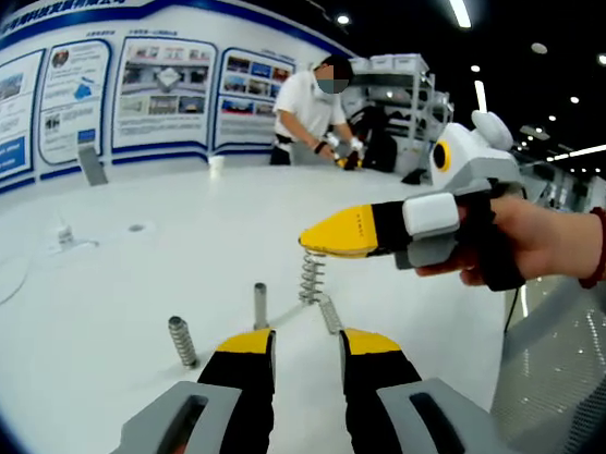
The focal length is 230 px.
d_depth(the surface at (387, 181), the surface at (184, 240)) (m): 0.9
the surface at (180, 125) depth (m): 1.8
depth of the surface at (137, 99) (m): 1.4
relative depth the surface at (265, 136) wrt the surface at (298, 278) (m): 2.2
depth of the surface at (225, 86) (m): 1.9
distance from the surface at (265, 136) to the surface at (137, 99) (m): 1.5
